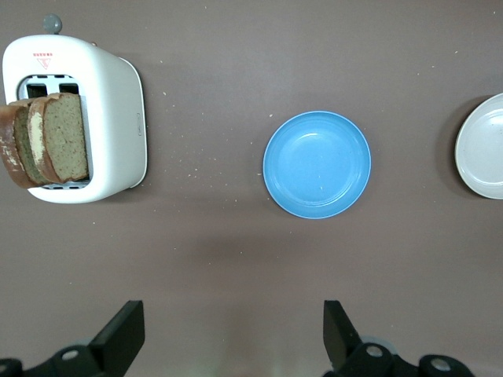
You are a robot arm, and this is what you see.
**How wide is the blue plate, so I know how far to open the claw? (in mm)**
199 millimetres

**What's the camera depth reading for the blue plate? (in mm)**
573 millimetres

**How much distance separates the camera from the white toaster? (in mm)**
427 millimetres

**Measure the straight-line distance from the white toaster at pixel (114, 110) to the blue plate at pixel (316, 164). (in mm)**
352 millimetres

